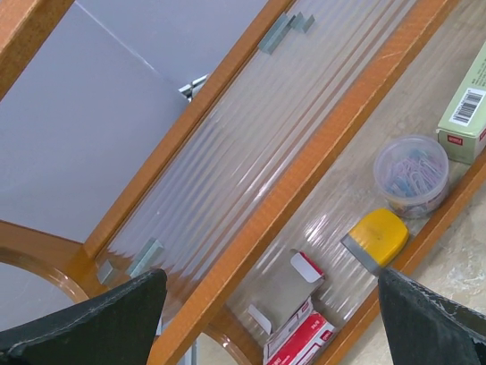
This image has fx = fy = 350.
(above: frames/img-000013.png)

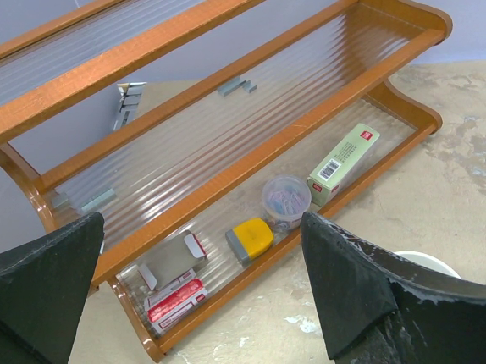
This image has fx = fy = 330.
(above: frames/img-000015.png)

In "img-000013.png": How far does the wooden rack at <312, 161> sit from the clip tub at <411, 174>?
About 12.3 cm
